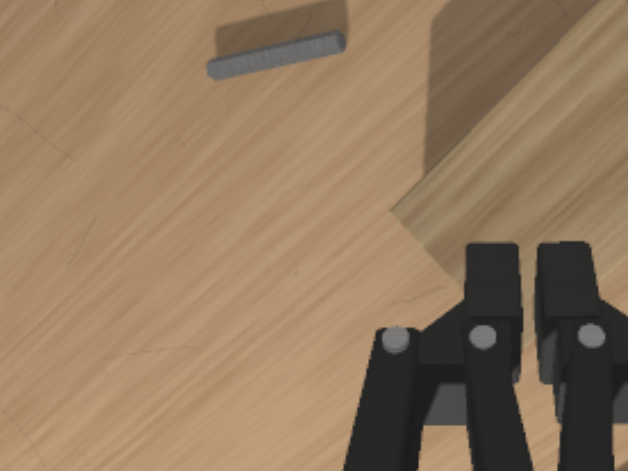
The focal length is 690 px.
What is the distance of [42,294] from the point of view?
351 millimetres

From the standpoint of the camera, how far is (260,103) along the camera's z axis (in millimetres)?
279

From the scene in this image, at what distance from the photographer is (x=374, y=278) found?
27.4cm

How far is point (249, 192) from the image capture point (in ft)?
0.953

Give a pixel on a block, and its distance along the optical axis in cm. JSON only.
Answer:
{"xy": [581, 151], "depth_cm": 19.4}

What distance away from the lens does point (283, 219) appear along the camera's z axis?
0.939ft
